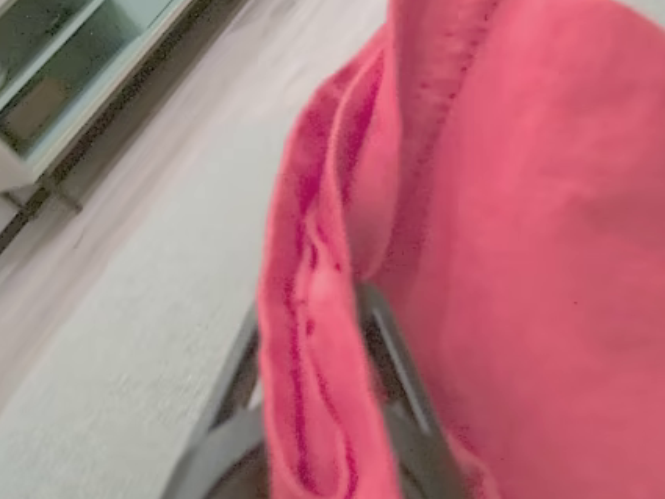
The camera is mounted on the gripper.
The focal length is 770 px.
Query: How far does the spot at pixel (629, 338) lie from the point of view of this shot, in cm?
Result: 12.0 cm
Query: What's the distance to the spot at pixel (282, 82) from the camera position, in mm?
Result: 1728 mm
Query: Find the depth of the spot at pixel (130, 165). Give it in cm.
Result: 202.1 cm
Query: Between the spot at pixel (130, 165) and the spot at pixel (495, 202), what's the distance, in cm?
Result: 199.1 cm
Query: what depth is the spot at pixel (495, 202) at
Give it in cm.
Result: 12.3 cm
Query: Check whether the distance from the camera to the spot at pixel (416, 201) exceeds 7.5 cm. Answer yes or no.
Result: Yes
